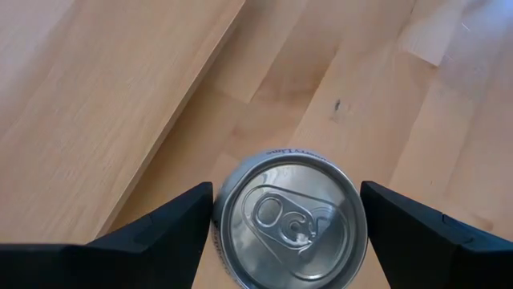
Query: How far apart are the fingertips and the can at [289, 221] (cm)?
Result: 1.6 centimetres
